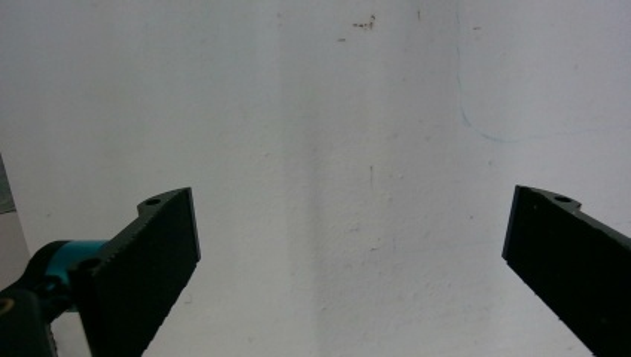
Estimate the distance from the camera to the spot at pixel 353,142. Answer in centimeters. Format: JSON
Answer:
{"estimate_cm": 21.6}
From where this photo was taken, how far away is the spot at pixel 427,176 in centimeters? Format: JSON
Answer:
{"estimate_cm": 22.3}
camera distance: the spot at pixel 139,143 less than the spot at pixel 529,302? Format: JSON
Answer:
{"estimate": true}
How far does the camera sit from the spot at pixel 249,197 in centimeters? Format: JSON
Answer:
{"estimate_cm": 21.9}
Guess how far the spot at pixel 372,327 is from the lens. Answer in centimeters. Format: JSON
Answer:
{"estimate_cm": 24.2}
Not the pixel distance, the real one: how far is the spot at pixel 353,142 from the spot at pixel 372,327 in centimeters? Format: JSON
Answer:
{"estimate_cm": 14.0}
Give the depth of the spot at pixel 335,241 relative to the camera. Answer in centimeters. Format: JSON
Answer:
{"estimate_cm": 22.8}
